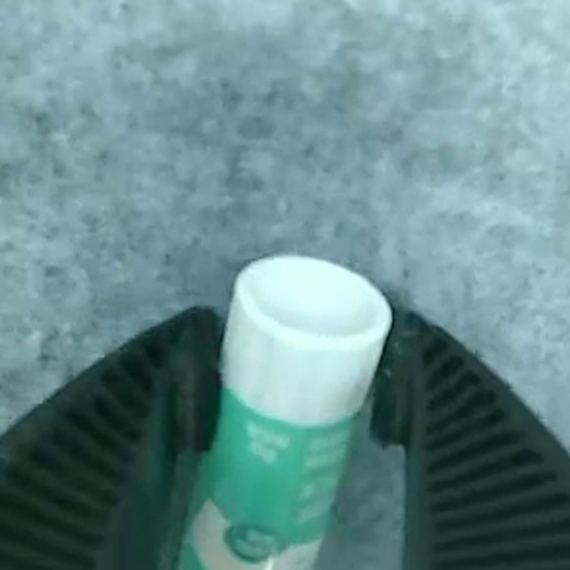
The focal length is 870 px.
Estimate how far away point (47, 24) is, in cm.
10.4
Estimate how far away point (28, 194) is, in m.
0.114
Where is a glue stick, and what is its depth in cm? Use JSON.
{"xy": [308, 321], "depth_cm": 10.7}
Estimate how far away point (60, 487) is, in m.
0.091
